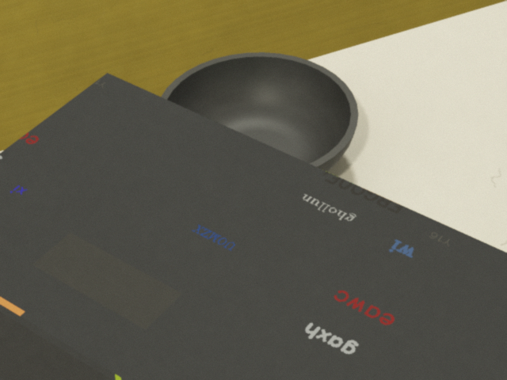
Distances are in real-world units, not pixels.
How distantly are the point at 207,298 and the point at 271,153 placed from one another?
0.129 ft

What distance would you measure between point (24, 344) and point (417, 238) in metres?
0.072

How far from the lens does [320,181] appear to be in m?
0.212

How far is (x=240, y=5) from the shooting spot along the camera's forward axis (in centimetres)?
75.9

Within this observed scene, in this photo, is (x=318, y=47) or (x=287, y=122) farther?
(x=318, y=47)

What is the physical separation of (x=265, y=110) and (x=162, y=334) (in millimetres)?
294

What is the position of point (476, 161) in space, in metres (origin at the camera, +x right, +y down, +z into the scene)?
(0.091, -0.012, 0.455)

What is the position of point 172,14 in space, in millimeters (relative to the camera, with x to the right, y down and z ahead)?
(-54, -117, 740)

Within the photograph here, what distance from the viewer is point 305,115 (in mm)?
466

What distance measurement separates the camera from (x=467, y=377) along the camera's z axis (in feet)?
0.582

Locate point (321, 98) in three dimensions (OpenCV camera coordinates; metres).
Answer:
(0.028, -0.038, 0.463)

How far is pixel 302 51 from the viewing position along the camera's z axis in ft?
2.657

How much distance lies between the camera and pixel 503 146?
46.1 cm

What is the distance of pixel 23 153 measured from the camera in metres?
0.220

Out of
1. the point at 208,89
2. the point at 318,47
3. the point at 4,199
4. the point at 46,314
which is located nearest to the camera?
the point at 46,314

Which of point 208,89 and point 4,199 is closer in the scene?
point 4,199

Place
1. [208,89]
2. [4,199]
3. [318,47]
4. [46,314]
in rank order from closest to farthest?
[46,314] < [4,199] < [208,89] < [318,47]

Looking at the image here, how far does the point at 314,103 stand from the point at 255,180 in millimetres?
256

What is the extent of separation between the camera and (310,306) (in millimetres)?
189

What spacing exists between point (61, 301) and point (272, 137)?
0.911ft

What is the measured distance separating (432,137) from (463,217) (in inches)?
1.92

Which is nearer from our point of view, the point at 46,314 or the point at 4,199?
the point at 46,314

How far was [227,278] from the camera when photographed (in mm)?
194
